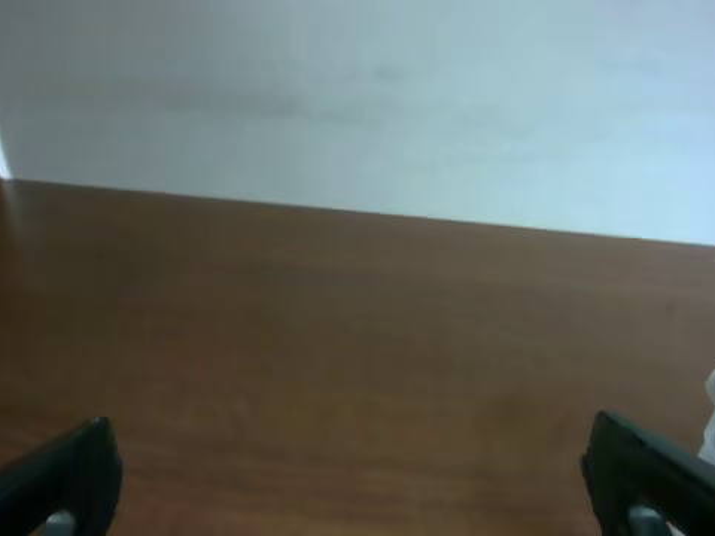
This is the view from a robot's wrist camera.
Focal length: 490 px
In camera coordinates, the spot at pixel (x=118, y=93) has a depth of 591 mm.
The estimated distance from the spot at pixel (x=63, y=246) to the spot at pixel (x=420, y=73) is 430 mm.
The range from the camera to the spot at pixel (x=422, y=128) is 574 mm.
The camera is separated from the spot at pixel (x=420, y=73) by 545 mm.
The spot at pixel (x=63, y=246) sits 505 mm from the camera.
